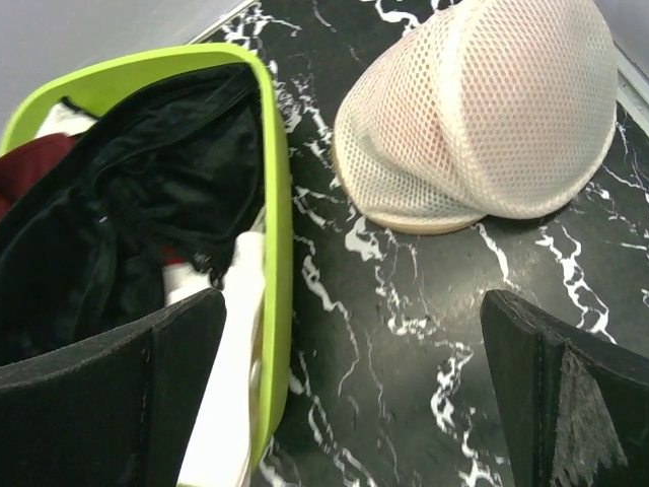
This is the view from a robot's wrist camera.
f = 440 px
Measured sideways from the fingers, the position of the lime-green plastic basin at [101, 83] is 0.229 meters left.
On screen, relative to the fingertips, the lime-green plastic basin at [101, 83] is higher.
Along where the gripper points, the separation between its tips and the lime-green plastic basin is 0.280 meters.
